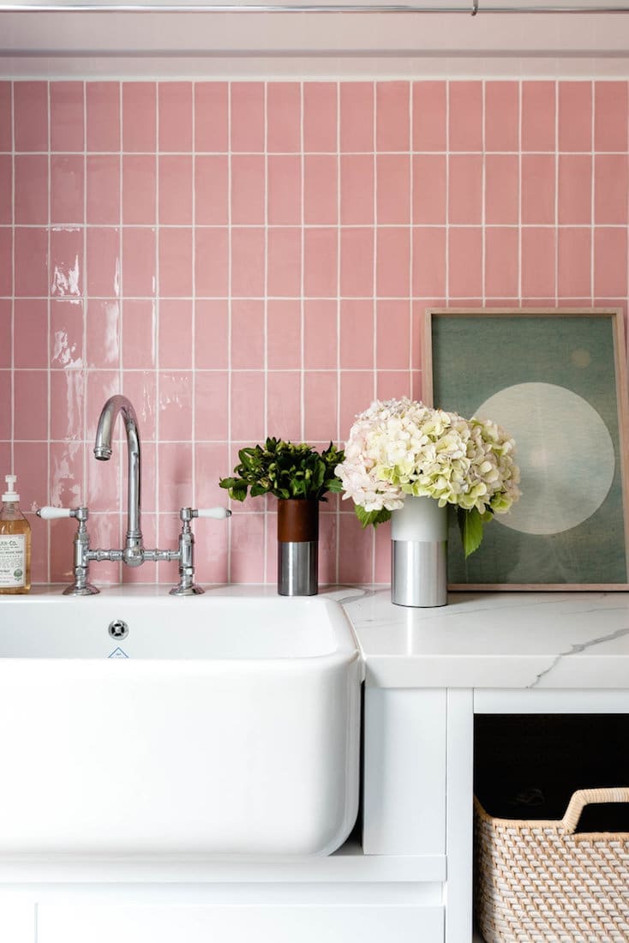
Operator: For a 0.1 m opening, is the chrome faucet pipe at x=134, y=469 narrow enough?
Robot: Yes.
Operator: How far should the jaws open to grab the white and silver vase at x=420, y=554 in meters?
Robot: 0.09 m.
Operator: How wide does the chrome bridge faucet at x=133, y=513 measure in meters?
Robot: 0.33 m.
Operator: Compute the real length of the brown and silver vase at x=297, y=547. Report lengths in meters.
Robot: 0.17 m.
